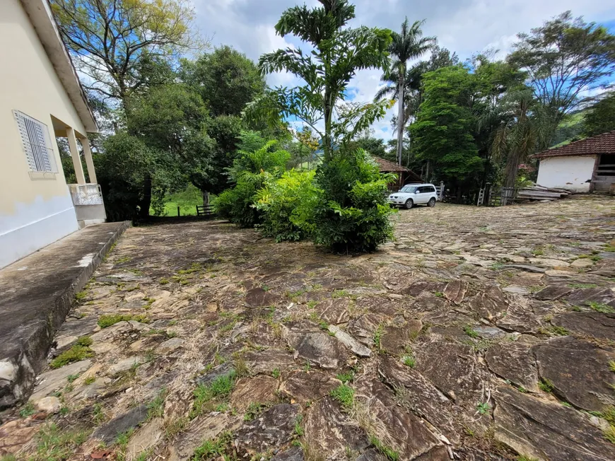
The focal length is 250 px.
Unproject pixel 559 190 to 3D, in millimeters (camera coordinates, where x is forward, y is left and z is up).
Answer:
(12703, -12760, 2022)

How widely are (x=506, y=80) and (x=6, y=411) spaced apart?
26.2 m

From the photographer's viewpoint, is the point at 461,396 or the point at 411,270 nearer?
the point at 461,396

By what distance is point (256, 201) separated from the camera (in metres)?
6.95

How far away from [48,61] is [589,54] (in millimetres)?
29940

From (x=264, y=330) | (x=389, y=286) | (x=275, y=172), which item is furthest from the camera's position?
(x=275, y=172)

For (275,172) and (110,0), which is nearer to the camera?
(275,172)

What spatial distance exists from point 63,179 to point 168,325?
18.6 ft

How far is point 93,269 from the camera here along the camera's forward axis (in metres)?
3.56

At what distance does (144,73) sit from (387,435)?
744 inches

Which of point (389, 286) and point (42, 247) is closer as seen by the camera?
point (389, 286)

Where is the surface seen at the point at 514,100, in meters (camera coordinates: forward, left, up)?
(14.20, -11.75, 7.34)

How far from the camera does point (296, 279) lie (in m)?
3.31

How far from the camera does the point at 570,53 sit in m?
18.4

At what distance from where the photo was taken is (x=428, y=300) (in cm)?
249

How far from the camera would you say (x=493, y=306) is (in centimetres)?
227

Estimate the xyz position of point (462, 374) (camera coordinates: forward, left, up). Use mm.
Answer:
(1569, -971, -900)

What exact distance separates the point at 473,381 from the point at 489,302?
1094 millimetres

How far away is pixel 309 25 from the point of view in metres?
4.24

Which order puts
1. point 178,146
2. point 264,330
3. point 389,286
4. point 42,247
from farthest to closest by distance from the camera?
point 178,146 → point 42,247 → point 389,286 → point 264,330

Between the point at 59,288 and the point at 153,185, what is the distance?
34.7ft

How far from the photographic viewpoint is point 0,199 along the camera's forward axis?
3213 mm

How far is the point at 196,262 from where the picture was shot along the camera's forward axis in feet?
13.8
